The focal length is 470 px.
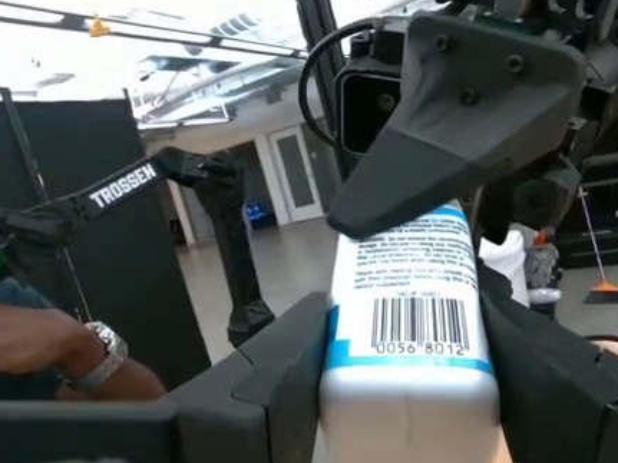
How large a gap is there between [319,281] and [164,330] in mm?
1952

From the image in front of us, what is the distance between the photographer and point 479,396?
3.13 inches

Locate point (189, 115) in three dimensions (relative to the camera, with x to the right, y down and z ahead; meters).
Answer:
(-1.266, -1.249, 5.113)

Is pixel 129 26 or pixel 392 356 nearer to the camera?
pixel 392 356

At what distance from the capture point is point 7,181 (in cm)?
191.8

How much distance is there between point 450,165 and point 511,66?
3.9cm

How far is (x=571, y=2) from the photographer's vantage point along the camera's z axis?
129 millimetres

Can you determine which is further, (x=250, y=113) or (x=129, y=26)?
(x=250, y=113)

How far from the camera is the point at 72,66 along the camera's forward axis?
14.525 ft

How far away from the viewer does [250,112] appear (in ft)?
17.011

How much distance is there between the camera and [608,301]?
2441 mm

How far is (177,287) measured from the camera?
2.406m

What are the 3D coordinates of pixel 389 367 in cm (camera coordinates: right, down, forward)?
(1.5, 2.5, 8.3)

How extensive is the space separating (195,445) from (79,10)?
15.694 ft

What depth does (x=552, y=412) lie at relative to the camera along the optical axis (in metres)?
0.067

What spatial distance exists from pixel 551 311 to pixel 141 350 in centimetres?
212.8

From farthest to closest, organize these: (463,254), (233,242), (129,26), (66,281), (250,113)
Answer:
(250,113) → (129,26) → (66,281) → (233,242) → (463,254)

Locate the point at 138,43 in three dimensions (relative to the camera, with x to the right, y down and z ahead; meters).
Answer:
(-1.604, -1.780, 4.529)

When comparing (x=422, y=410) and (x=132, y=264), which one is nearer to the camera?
(x=422, y=410)

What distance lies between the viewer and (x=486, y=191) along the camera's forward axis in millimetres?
181

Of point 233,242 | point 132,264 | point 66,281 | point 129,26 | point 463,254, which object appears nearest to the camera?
point 463,254

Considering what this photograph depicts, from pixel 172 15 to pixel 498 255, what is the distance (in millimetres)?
3730

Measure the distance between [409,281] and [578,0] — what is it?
103 millimetres
